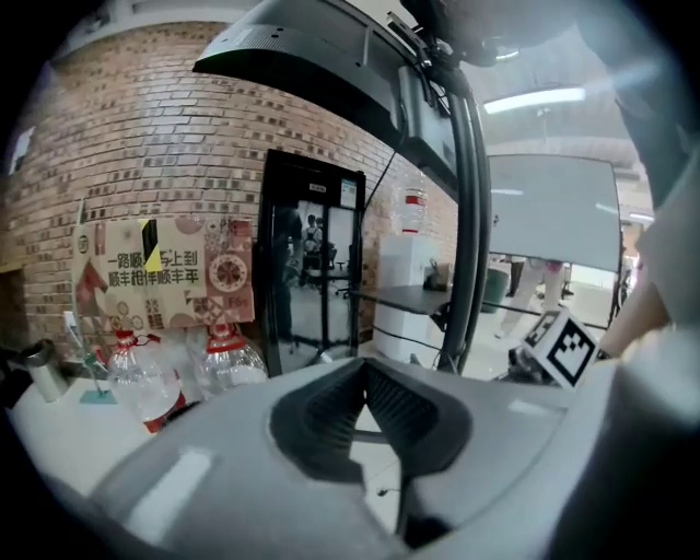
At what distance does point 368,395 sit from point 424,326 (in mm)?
1126

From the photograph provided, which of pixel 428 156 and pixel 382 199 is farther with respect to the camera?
pixel 382 199

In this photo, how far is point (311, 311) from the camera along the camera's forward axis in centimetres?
55.2

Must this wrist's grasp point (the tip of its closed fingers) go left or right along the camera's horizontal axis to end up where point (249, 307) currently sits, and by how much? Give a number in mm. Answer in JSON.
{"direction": "left", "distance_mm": 304}

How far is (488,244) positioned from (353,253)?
1.517 feet

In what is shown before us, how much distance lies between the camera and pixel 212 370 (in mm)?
340

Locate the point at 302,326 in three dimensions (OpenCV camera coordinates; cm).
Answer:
(-17.7, 16.6, 54.2)

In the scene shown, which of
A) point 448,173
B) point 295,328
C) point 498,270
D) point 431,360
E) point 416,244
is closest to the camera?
point 448,173

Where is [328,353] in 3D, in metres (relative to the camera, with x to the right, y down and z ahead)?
(-0.099, 0.298, 0.614)

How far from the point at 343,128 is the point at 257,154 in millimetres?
605

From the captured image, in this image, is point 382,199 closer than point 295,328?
No

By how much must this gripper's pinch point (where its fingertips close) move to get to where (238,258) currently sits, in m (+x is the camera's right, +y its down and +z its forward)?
(-0.315, -0.107, 0.278)

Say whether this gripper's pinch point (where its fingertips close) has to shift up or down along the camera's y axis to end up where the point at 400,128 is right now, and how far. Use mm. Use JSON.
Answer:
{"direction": "up", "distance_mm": 371}

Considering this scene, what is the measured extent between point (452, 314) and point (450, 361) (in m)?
0.125

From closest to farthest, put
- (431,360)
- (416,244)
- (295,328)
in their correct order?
1. (295,328)
2. (416,244)
3. (431,360)

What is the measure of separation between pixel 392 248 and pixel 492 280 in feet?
5.732

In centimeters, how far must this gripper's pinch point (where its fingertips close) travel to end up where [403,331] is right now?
92.0

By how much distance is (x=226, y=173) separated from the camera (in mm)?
595

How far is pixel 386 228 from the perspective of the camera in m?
1.220

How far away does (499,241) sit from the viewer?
41.65 inches

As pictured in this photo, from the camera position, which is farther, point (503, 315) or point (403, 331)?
point (503, 315)

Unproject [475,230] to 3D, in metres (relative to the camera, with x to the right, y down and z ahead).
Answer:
(0.262, -0.104, 0.302)

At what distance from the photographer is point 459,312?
332mm

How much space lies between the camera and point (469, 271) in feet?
1.038

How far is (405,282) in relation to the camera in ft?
3.015

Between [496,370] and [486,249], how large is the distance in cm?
98.7

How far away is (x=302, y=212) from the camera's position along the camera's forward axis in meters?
0.483
